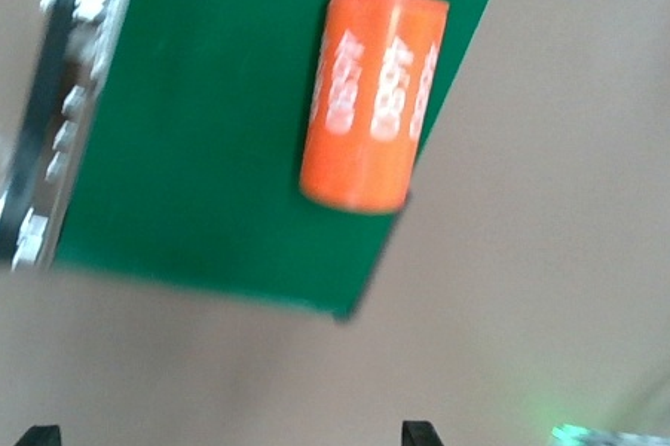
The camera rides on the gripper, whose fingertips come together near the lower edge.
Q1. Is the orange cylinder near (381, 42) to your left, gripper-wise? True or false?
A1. false

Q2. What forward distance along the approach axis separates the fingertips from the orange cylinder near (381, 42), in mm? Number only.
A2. 73

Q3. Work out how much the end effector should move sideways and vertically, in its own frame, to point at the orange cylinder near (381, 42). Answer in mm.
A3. right by 53, up by 126

